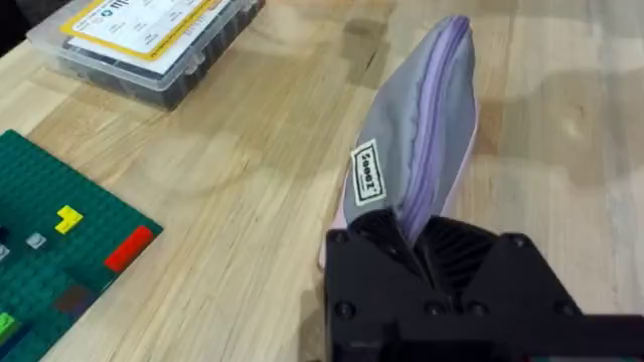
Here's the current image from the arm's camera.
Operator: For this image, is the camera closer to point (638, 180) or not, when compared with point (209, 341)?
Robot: Nope
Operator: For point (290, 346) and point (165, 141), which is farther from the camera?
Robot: point (165, 141)
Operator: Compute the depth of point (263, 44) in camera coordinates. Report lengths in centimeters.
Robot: 37.7
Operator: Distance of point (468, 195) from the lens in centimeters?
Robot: 29.3
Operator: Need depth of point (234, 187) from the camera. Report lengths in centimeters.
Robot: 28.4
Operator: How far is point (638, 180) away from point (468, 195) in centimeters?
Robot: 15.4
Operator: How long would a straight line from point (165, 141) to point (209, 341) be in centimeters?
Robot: 16.6
